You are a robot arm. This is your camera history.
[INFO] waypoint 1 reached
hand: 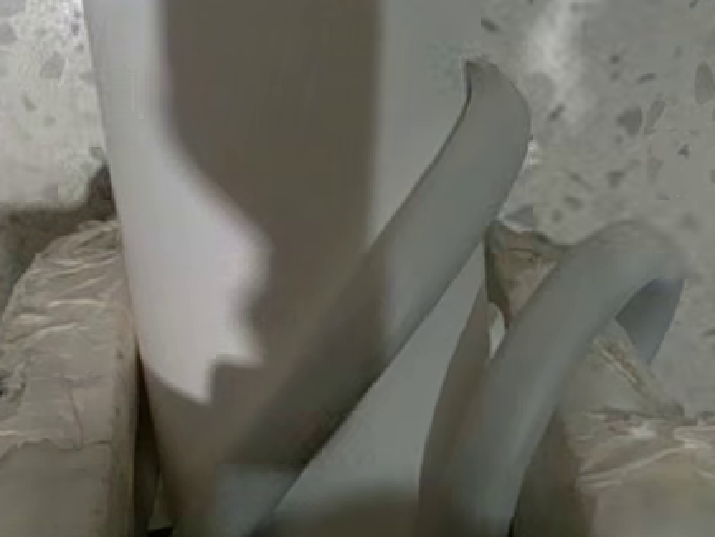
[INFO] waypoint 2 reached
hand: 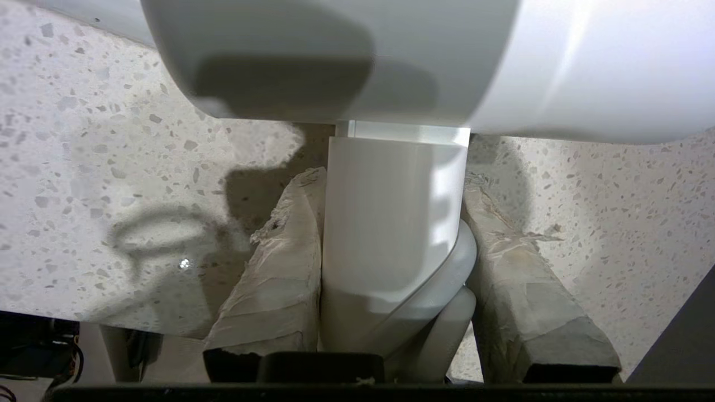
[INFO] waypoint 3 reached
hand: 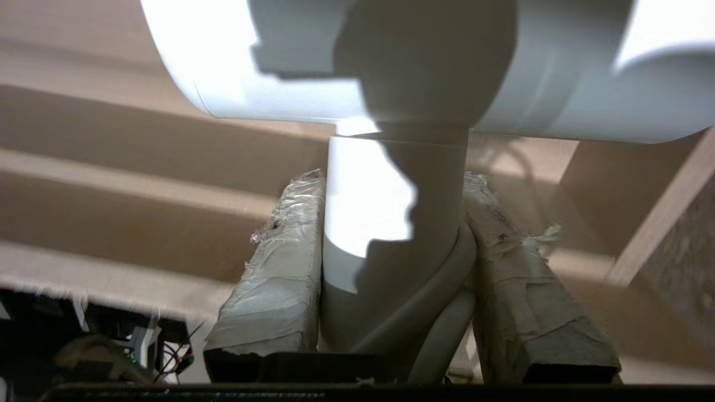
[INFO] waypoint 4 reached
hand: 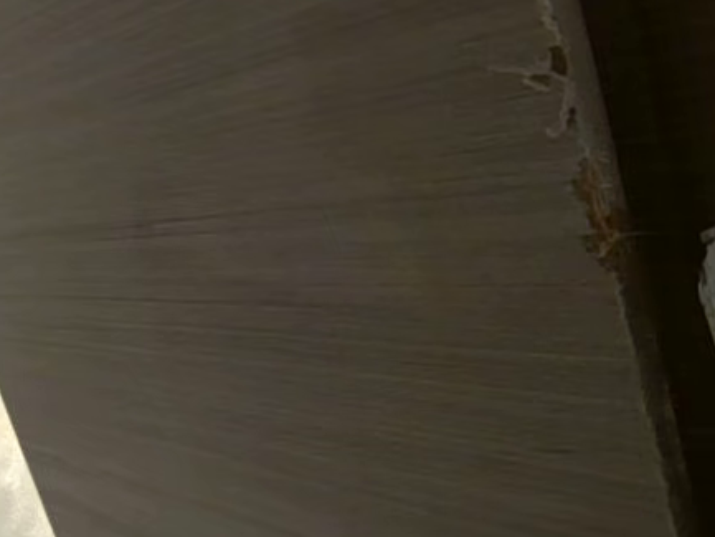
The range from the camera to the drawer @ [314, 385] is 18.3 cm.
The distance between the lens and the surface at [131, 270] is 22.3 cm.
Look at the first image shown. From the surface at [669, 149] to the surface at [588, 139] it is 1.2 cm.
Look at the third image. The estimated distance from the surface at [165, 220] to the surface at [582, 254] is 31.0 cm.
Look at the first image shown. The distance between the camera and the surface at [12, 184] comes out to 14.1 cm.
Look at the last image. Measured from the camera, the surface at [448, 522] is 17.1 cm away.
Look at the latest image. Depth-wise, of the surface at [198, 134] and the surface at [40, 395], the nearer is the surface at [198, 134].
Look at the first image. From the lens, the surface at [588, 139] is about 15.2 cm away.
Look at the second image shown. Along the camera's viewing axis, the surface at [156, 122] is 13.8 cm out.
